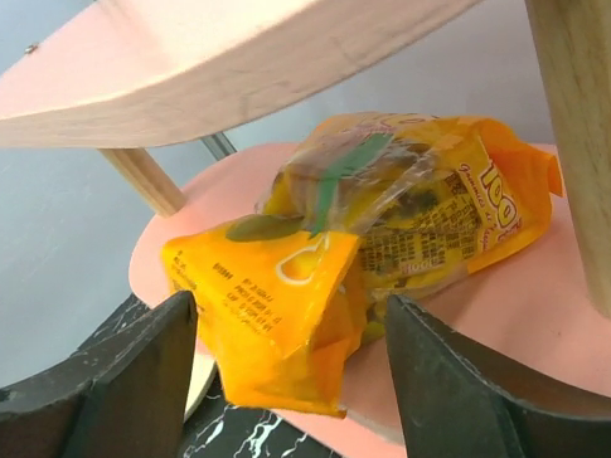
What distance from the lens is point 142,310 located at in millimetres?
722

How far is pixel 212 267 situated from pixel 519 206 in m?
0.133

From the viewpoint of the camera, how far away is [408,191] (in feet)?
0.611

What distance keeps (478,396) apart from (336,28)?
6.5 cm

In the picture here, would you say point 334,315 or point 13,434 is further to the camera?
point 334,315

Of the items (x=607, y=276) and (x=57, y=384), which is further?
(x=607, y=276)

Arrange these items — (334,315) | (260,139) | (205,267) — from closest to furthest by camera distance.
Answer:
1. (334,315)
2. (205,267)
3. (260,139)

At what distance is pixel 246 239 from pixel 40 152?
61.3 cm

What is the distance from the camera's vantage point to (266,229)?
0.710ft

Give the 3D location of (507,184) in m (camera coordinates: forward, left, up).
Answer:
(0.208, -0.084, 0.019)

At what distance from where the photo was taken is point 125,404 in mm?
86

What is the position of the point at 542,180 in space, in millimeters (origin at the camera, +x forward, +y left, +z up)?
(210, -100, 20)

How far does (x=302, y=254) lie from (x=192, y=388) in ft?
1.341

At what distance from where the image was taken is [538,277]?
0.215 m

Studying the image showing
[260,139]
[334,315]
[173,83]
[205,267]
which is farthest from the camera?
[260,139]

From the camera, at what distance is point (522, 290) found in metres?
0.215

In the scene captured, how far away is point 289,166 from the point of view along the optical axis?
9.14 inches

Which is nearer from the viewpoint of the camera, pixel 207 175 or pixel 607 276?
pixel 607 276

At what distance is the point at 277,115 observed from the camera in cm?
69.1

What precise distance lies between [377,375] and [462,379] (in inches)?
5.00

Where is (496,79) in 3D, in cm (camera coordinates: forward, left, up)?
(38.6, -14.8, 11.5)

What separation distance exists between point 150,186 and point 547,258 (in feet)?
1.041

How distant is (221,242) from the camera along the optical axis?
22.2 centimetres
